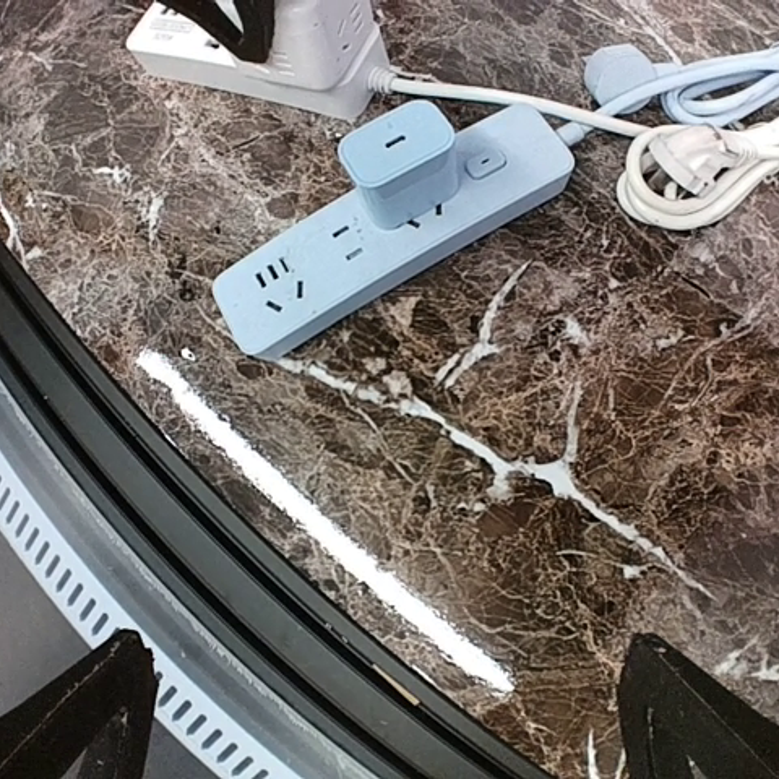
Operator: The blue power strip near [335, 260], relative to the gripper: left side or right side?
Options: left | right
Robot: left
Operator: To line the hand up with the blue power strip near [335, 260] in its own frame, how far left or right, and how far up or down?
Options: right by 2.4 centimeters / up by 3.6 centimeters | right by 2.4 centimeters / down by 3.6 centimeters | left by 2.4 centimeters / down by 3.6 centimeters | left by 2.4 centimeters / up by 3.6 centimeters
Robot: left by 2.4 centimeters / up by 3.6 centimeters
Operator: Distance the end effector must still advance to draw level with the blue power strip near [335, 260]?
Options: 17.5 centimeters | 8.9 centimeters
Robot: 17.5 centimeters
